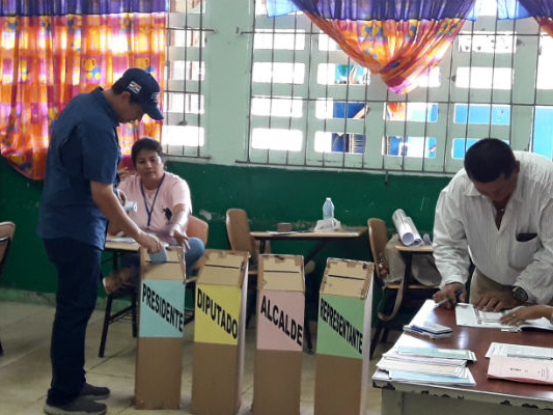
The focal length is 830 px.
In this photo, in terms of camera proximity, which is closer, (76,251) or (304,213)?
(76,251)

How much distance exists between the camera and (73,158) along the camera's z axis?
12.6 feet

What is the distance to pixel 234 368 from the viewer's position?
13.3ft

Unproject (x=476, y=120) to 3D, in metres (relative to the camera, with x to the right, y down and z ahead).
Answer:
(1.37, -0.59, 5.70)

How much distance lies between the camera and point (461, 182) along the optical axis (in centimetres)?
358

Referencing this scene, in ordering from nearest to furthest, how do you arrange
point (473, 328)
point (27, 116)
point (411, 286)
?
point (473, 328)
point (411, 286)
point (27, 116)

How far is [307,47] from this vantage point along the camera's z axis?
5.93m

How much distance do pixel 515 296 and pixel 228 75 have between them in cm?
323

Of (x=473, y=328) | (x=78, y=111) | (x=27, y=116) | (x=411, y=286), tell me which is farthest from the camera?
(x=27, y=116)

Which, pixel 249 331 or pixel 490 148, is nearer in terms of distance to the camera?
pixel 490 148

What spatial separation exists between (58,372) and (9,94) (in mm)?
3038

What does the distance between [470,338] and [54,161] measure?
211cm

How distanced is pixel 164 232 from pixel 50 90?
1.79 metres

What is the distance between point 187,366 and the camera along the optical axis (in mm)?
5005

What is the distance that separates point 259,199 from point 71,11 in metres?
2.00

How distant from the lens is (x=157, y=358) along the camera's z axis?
419cm

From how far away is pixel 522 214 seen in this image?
11.6ft

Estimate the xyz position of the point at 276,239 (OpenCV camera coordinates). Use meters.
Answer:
(0.00, 0.21, 5.49)

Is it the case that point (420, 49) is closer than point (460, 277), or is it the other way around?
point (460, 277)

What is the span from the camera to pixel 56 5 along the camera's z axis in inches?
246

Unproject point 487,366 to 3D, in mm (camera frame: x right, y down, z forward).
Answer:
(647, 489, 2561)

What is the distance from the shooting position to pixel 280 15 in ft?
19.1

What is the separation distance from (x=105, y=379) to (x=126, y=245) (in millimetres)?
834
